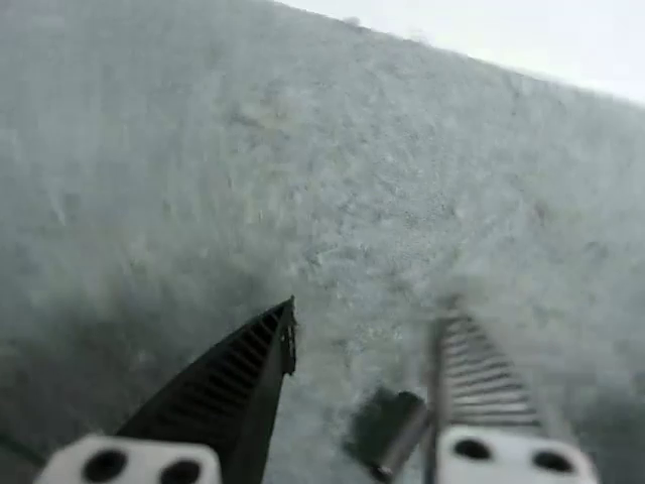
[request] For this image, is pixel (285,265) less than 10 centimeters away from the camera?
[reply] No.
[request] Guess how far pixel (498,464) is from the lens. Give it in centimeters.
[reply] About 7.0 centimeters.
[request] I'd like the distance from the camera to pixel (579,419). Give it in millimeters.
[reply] About 206 millimeters.
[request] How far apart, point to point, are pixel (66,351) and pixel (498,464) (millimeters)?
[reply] About 173 millimeters.
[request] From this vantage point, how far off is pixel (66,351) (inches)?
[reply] About 7.2 inches.
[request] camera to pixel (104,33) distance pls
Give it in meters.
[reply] About 0.310 meters.
